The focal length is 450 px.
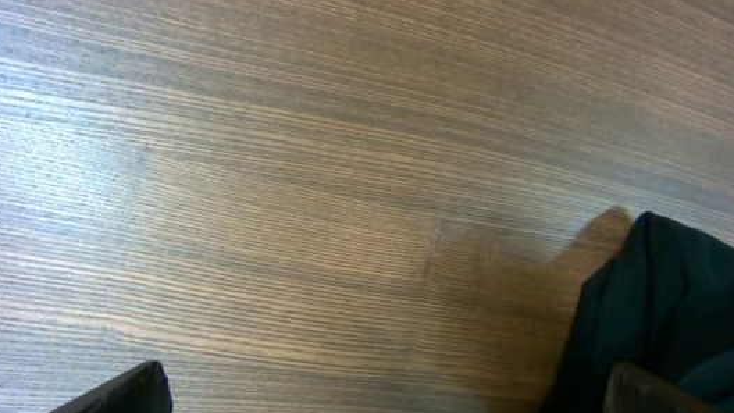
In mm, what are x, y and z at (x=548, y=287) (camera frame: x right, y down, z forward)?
(118, 53, 286)

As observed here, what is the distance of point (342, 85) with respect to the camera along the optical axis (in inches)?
10.17

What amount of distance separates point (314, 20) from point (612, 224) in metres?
0.23

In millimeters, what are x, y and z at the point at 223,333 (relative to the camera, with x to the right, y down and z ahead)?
(-77, 68, 244)

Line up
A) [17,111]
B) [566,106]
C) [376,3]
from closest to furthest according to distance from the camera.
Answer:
[17,111]
[376,3]
[566,106]

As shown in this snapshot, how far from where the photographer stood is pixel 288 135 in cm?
25.2

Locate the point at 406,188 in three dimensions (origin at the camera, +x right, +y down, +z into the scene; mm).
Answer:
(24, -10, 266)

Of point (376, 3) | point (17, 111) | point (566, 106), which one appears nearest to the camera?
point (17, 111)

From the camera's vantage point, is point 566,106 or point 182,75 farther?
point 566,106

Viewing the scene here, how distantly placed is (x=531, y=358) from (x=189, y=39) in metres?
0.27

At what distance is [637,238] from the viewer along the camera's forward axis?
0.975ft

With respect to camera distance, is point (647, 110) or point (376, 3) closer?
point (376, 3)

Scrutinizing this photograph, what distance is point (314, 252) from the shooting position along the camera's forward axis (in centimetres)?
25.4

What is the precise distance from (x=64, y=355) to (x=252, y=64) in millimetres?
176

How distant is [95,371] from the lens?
0.757 ft

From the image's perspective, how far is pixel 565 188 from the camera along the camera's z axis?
0.946 ft

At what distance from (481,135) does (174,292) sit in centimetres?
19.6

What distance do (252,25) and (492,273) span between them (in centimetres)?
19.9

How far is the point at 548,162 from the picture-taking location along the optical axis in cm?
28.6

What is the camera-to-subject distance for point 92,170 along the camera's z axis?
0.759 ft

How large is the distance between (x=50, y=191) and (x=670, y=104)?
1.253 ft

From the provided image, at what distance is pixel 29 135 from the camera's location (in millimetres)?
226
